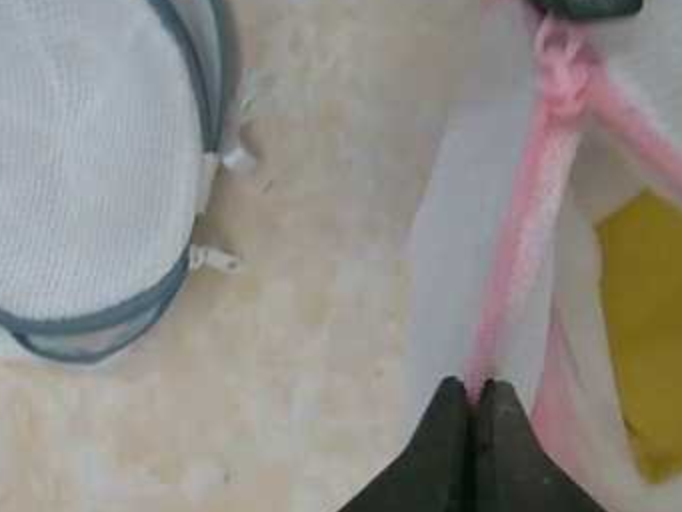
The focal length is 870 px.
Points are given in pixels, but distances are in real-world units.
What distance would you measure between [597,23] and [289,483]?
0.283 metres

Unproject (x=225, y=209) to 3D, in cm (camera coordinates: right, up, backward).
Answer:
(-4.7, 1.9, -37.7)

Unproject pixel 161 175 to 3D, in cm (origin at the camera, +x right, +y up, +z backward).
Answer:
(-6.8, 3.1, -35.0)

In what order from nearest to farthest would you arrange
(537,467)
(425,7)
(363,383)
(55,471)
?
(537,467) → (425,7) → (363,383) → (55,471)

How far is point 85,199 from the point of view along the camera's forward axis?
37.7 cm

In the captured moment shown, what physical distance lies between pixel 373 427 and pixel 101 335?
11.9 cm

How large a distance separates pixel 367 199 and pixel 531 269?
20.6 cm

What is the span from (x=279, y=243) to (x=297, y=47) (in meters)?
0.078

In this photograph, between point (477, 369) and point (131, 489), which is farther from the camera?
point (131, 489)

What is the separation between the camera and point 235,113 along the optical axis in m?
0.365

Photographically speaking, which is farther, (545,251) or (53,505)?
(53,505)

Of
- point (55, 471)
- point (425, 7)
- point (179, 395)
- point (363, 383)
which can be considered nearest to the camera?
point (425, 7)

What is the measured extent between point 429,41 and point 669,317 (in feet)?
0.441

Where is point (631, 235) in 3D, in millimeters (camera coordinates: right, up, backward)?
(92, 7, -265)

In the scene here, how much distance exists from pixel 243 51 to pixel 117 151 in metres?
0.065

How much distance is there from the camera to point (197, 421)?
1.292 feet

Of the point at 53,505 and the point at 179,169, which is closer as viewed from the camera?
the point at 179,169

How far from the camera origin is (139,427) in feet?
1.356

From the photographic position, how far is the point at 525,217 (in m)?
0.133

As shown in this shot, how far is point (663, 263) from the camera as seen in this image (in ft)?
0.858

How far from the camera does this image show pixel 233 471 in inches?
15.14

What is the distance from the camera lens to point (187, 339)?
0.393m

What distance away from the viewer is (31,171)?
39.5cm
